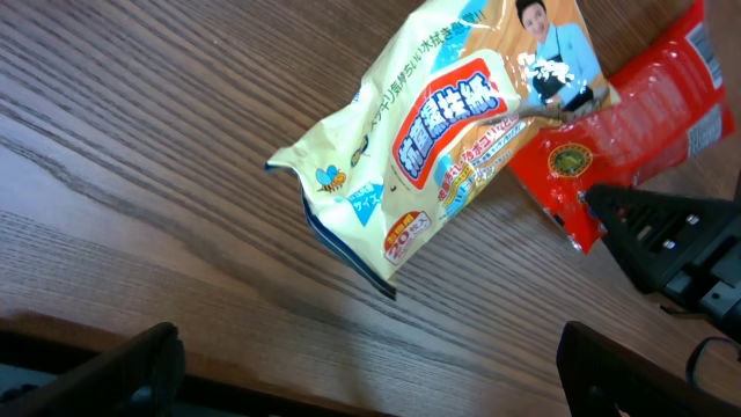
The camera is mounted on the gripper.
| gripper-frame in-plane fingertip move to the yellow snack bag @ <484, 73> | 6.4 centimetres to the right, then 4.8 centimetres up |
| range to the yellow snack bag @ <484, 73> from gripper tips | 17.2 centimetres |
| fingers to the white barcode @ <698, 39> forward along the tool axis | 20.3 centimetres |
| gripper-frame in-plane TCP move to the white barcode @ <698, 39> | 21.9 centimetres to the right, then 6.5 centimetres up |
